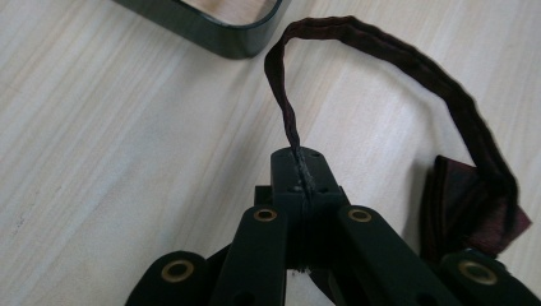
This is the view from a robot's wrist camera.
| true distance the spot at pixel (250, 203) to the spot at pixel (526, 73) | 18.0 cm |
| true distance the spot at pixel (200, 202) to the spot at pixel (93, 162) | 5.2 cm |
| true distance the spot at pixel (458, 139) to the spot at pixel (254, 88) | 11.6 cm |
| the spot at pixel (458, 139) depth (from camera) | 15.3 cm |
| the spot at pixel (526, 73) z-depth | 16.4 cm |
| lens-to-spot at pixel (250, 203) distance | 13.4 cm |
